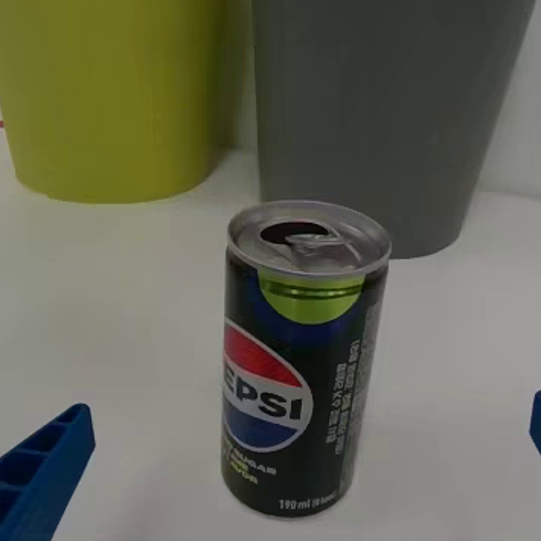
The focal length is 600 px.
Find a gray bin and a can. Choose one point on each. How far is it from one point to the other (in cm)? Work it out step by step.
Gray bin: at (387, 35), depth ≈ 32.5 cm
Can: at (304, 304), depth ≈ 17.2 cm
Difference across the image ≈ 13.8 cm
Depth difference = 32.5 - 17.2 = 15.3 cm
Distance = sqrt(difference across the image^2 + depth difference^2) = sqrt(13.8^2 + 15.3^2) = 20.6 cm
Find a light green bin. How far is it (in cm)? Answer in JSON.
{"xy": [101, 12], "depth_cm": 37.5}
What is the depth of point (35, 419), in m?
0.247
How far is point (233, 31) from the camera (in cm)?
50.7
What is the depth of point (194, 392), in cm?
27.0
